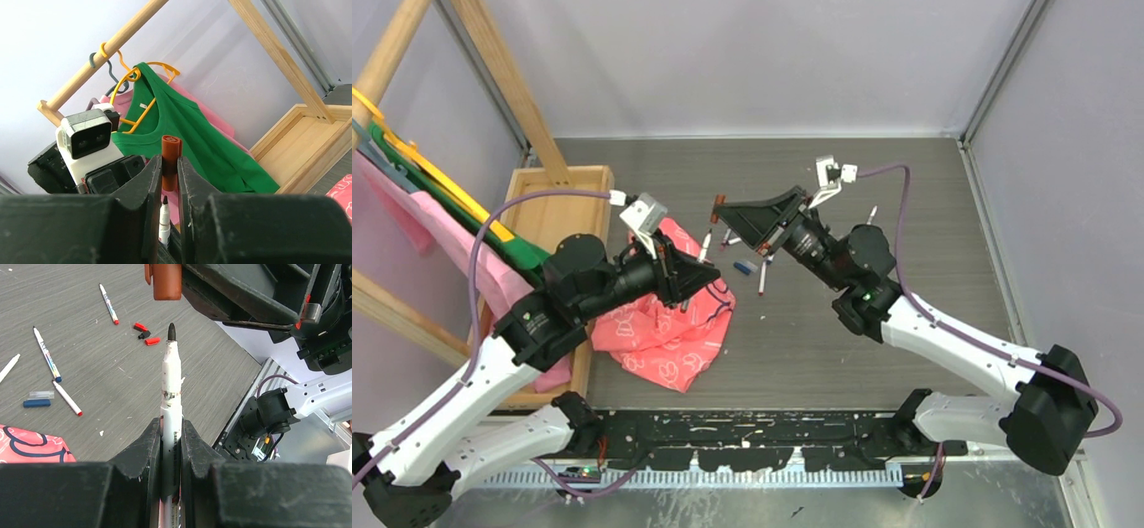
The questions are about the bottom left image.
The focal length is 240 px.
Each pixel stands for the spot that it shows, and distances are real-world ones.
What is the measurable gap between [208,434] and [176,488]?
0.442 metres

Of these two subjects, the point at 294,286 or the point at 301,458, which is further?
the point at 301,458

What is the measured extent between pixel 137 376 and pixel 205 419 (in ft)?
0.610

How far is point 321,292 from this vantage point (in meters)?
0.134

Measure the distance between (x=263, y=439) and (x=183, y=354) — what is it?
30.5 cm

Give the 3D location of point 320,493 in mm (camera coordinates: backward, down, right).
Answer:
(-32, 13, 20)

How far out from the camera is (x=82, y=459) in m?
0.406

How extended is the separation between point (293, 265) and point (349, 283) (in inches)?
4.92

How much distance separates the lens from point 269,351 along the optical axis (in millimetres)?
786

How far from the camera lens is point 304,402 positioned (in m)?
0.452

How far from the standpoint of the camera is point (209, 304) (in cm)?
12.7

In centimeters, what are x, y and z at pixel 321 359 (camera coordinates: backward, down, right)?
(-24.1, -3.7, 14.9)

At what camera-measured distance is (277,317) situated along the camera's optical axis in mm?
120

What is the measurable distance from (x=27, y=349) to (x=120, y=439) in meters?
0.250

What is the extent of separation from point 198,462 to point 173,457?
29mm

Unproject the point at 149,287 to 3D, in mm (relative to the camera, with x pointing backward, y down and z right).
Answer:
(-688, -318, -79)

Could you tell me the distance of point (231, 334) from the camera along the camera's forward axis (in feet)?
2.518

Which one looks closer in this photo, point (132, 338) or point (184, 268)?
point (184, 268)

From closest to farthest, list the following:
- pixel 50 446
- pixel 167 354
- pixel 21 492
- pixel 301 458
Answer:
pixel 21 492 < pixel 167 354 < pixel 50 446 < pixel 301 458

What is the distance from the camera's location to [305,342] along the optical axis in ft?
0.806

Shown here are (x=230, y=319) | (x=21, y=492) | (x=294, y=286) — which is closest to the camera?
(x=21, y=492)

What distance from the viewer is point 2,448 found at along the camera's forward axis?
0.336m

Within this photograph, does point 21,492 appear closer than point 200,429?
Yes
